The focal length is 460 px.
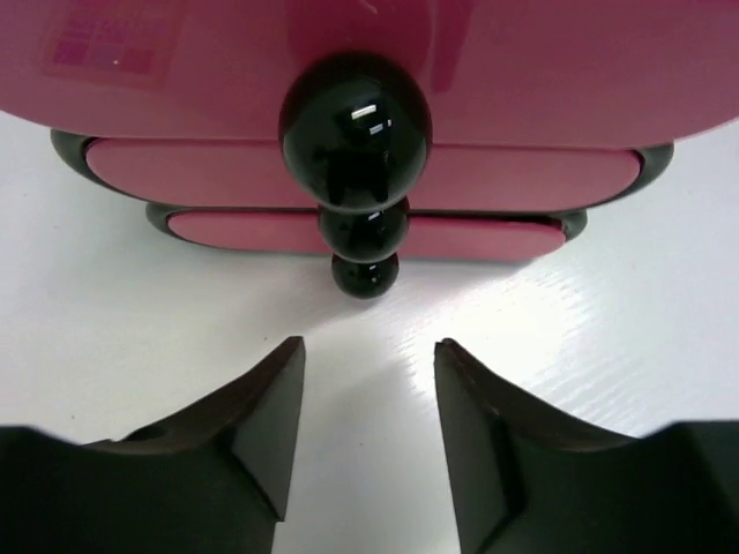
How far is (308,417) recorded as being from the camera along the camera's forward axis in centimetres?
22.4

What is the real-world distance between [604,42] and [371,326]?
0.170m

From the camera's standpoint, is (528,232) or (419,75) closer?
(419,75)

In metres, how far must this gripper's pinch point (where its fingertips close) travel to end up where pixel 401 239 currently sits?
0.039

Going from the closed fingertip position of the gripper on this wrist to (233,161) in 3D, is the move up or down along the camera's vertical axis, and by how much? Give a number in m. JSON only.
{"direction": "up", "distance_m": 0.060}

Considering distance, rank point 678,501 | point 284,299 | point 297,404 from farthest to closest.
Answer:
point 284,299
point 297,404
point 678,501

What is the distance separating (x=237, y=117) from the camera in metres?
0.113

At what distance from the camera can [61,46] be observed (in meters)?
0.092

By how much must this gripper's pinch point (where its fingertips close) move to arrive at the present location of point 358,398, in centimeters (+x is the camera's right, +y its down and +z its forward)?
(-0.7, 3.6, 7.7)

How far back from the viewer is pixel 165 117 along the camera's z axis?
113 millimetres

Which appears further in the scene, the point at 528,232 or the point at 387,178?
the point at 528,232

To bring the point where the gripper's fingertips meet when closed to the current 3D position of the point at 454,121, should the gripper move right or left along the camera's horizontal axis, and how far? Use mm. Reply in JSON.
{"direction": "right", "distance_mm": 22}

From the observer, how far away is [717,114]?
103mm

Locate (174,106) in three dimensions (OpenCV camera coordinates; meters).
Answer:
(-0.049, -0.043, 0.109)

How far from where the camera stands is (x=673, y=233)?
0.812ft

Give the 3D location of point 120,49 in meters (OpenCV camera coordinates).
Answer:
(-0.053, -0.048, 0.092)

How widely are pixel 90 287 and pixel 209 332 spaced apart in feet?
0.228

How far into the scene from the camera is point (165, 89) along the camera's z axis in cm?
10.3

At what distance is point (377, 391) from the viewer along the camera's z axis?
8.93 inches

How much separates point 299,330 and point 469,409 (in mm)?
147

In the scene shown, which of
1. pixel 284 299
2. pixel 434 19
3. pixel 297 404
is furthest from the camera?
pixel 284 299

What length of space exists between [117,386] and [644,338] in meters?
0.271

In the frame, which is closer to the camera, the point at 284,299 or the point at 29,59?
the point at 29,59

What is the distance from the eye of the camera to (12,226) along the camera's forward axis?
9.66 inches

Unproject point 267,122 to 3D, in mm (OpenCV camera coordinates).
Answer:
(-28, -41, 115)

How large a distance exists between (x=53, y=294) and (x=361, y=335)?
0.164m

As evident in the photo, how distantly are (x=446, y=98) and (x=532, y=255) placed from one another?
0.440 feet
